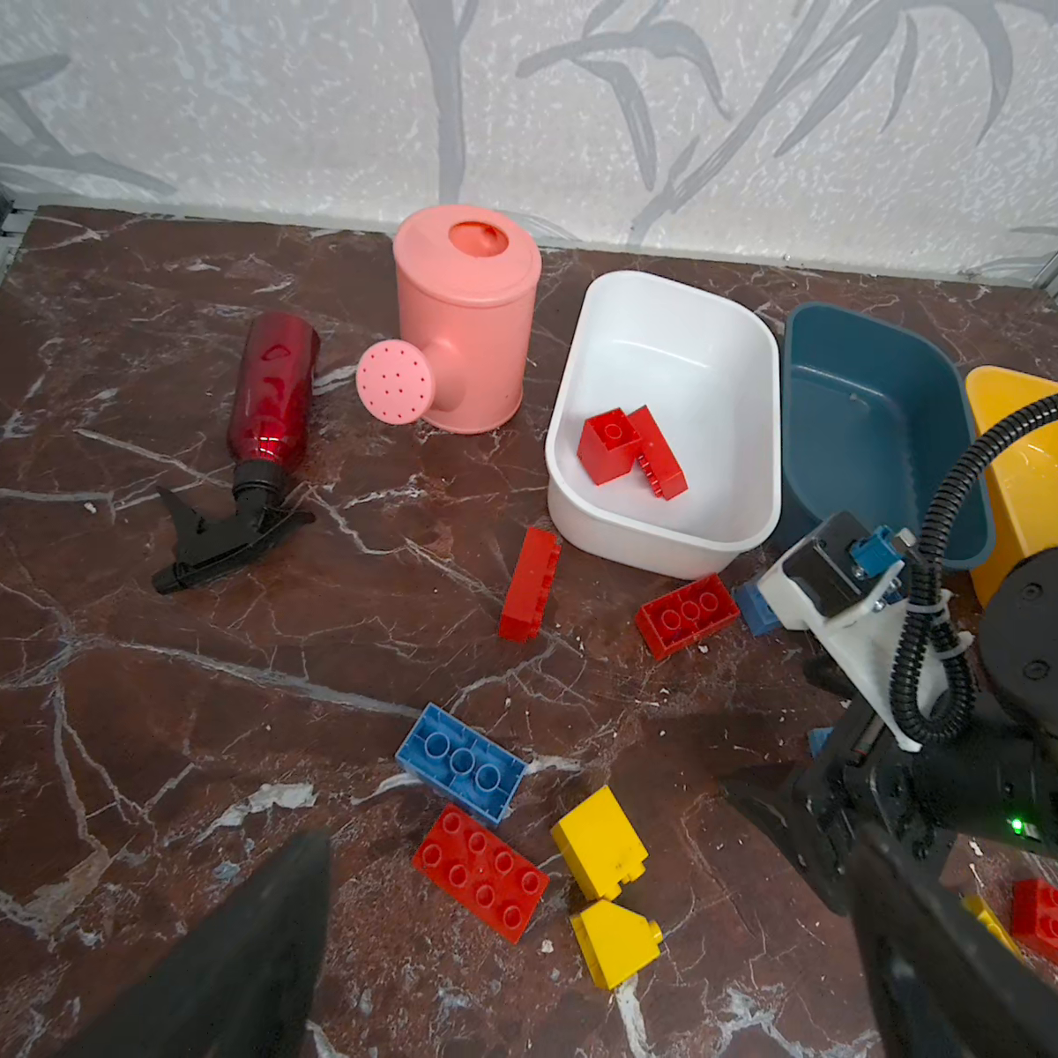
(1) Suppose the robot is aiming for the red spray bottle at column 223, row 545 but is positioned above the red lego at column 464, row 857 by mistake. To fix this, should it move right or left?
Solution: left
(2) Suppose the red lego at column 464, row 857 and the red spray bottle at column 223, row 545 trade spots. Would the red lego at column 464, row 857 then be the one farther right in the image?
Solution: no
